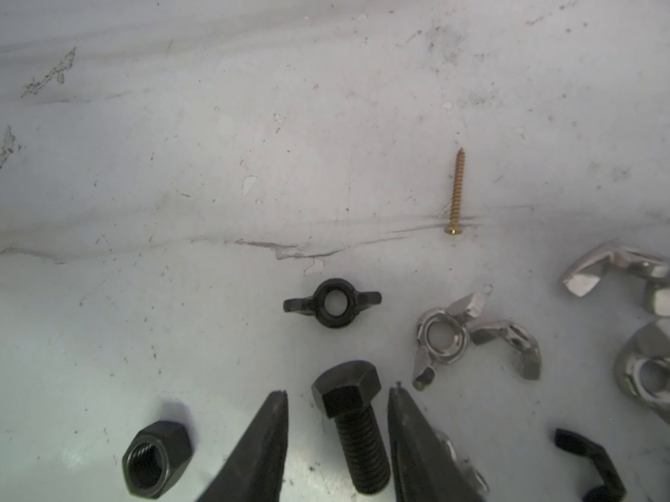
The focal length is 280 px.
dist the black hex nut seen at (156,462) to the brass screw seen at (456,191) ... 18 centimeters.
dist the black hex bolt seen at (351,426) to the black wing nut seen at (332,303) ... 5 centimeters.
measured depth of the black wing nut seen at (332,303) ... 13 centimeters.
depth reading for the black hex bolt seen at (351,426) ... 10 centimeters.
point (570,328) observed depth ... 11 centimeters.
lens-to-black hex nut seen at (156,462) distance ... 13 centimeters.
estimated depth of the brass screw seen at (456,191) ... 13 centimeters.
